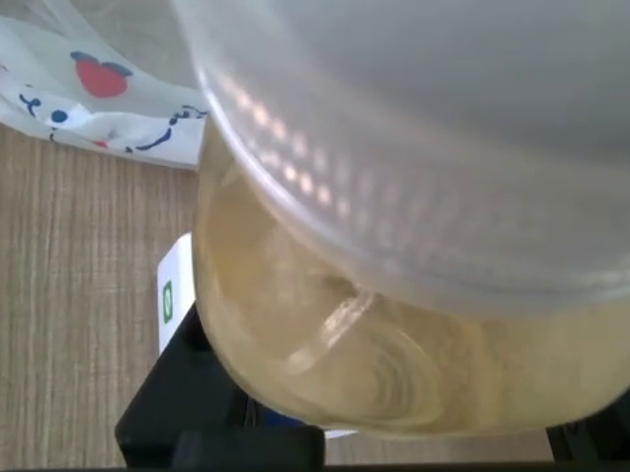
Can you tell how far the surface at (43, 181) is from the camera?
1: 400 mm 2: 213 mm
2
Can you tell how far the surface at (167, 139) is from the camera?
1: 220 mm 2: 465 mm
1
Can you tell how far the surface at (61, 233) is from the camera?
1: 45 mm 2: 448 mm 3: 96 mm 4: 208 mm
4
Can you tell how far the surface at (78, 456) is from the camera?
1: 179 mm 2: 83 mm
1
